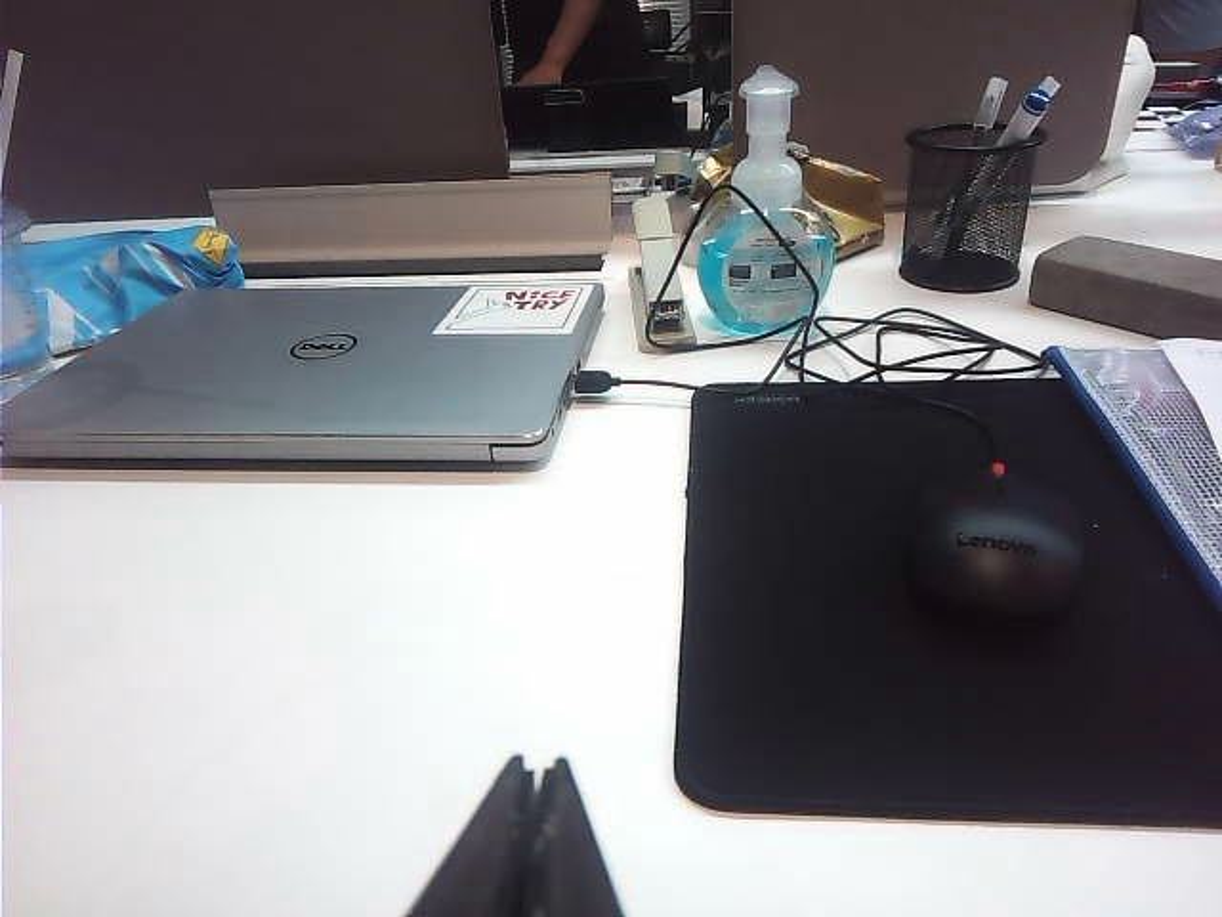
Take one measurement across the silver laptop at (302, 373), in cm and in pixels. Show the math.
True size ≈ 31.6 cm
Endpoints: (54, 373), (571, 373)
Size in the image = 571 - 54 = 517 px
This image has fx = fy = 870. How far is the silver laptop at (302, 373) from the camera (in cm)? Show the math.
Distance from the camera = focal length * true size / size in the image = 870 * 31.6 / 517 = 53.2 cm
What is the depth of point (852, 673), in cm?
29.7
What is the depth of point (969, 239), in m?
0.596
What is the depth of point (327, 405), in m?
0.462
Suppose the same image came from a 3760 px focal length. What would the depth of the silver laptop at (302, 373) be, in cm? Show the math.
Distance from the camera = focal length * true size / size in the image = 3760 * 31.6 / 517 = 229.8 cm
